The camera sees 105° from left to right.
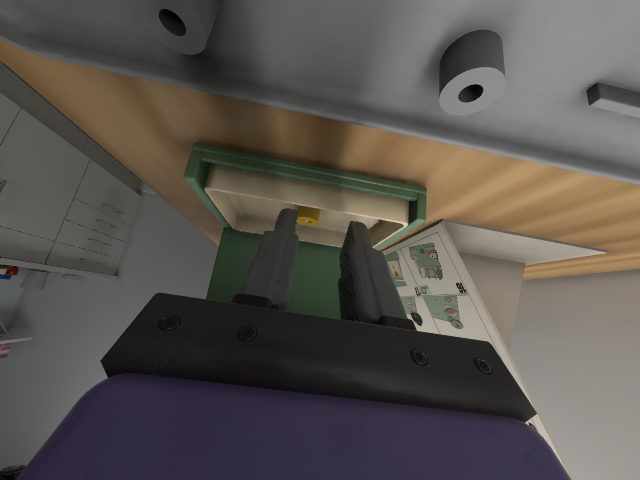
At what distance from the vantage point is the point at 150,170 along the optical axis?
225mm

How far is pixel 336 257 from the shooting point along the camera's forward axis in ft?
0.900

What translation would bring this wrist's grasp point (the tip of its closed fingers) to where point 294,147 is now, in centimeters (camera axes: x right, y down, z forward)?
(-1.7, -5.8, 1.0)

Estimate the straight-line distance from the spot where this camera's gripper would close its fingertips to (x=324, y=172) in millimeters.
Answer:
50

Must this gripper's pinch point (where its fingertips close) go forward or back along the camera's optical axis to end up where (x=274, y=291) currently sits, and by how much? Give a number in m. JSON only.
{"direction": "back", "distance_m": 0.068}

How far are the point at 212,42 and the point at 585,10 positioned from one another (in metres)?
0.124

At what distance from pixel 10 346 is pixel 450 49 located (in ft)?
9.603

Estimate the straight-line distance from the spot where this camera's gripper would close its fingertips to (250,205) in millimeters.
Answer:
116

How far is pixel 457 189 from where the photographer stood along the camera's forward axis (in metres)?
0.186

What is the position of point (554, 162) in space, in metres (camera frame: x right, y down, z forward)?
(0.116, -0.038, 0.121)

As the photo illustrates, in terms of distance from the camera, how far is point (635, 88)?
0.303 feet

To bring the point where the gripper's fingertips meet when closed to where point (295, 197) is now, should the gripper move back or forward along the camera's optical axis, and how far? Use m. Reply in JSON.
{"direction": "forward", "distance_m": 0.019}

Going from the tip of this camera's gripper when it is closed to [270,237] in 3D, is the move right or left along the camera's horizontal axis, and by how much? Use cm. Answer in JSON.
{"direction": "left", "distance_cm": 2.3}

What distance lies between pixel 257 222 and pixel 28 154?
1812mm

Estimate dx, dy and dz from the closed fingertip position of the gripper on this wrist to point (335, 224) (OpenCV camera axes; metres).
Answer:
(0.016, -0.013, 0.109)

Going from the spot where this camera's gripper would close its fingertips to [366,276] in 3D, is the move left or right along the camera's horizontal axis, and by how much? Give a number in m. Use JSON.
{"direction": "right", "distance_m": 0.020}

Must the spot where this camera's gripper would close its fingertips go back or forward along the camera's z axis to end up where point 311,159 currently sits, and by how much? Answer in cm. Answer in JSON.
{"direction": "forward", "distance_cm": 2.0}

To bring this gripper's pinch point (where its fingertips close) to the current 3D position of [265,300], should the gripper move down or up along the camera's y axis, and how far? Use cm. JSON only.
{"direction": "down", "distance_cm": 2.3}

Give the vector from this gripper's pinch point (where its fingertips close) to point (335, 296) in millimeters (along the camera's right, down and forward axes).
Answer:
(17, 64, 110)

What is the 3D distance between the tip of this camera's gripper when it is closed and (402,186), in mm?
76
